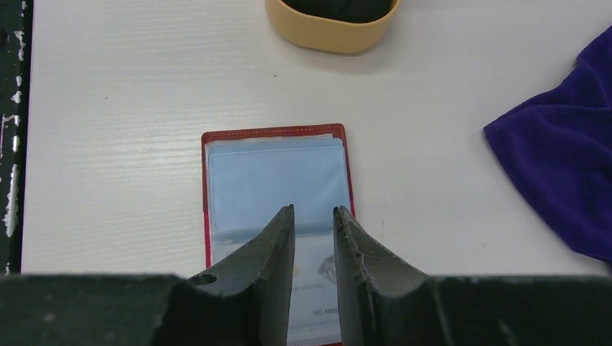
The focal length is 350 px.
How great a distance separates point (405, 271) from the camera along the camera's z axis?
0.260 feet

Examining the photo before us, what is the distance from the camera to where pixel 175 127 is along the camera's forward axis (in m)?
0.254

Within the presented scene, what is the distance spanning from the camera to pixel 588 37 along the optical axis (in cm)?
31.7

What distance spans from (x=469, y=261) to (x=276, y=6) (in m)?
0.229

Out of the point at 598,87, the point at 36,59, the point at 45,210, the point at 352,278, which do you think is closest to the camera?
the point at 352,278

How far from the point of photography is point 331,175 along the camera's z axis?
0.247 meters

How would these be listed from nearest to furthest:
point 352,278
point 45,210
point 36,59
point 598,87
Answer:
1. point 352,278
2. point 45,210
3. point 36,59
4. point 598,87

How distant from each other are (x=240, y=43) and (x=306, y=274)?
18.2cm

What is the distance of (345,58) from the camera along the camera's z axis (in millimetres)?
283

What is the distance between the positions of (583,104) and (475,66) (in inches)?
3.71

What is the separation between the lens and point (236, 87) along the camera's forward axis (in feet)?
0.875

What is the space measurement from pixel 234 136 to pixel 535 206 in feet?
0.772

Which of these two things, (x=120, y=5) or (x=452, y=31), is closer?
(x=120, y=5)

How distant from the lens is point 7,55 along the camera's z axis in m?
0.254

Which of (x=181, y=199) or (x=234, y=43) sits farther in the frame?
(x=234, y=43)

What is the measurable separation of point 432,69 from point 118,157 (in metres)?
0.251

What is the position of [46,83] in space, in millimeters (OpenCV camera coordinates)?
(-184, -64, 253)

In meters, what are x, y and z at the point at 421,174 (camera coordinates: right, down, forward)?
(0.088, 0.001, 0.265)

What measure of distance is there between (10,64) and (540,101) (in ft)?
1.323

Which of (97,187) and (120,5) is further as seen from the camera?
(120,5)

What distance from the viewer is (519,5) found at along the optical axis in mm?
317

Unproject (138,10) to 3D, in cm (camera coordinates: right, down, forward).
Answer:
(-13.0, -12.6, 27.4)

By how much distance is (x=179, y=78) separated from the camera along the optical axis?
0.264m
